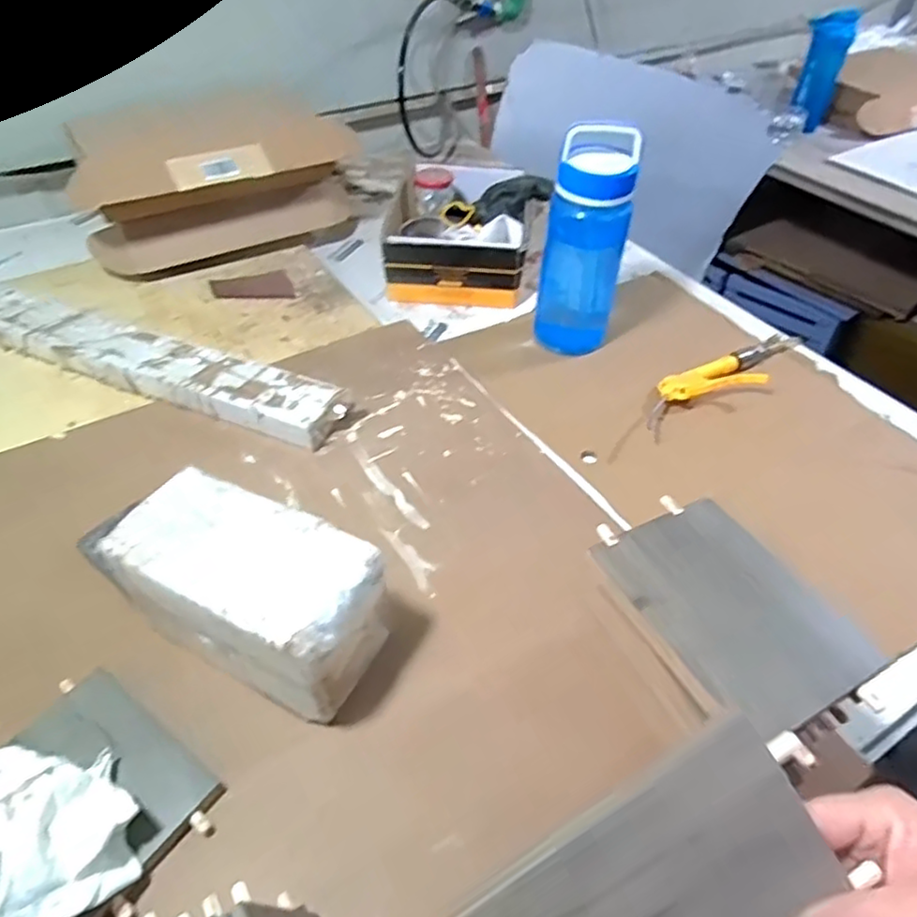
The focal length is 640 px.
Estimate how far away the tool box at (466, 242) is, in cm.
105.5
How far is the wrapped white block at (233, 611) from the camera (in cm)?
52.6
